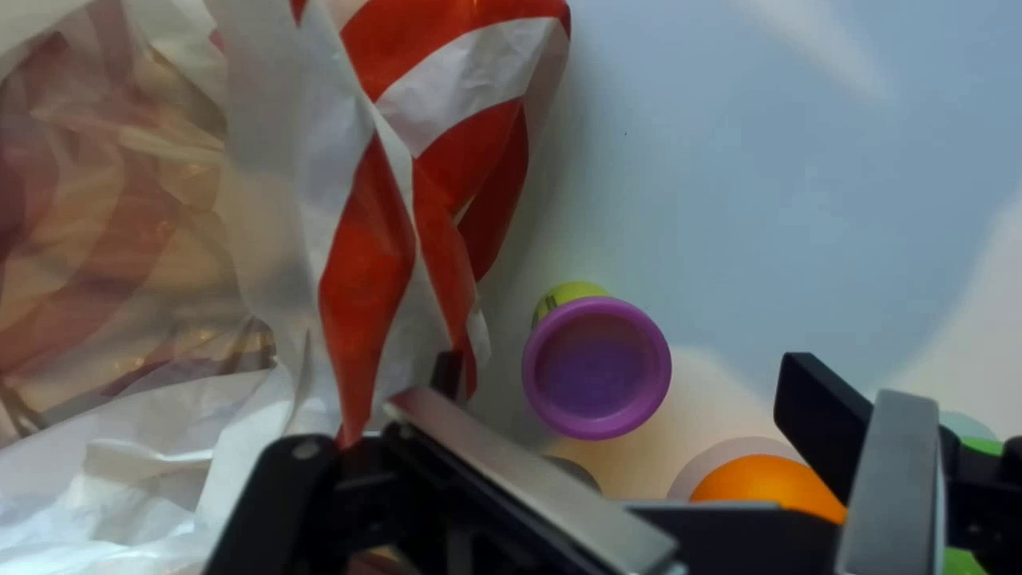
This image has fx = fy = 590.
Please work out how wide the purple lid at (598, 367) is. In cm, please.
5.0 cm
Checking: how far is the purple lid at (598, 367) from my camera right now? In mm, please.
The camera is 194 mm from the purple lid at (598, 367).
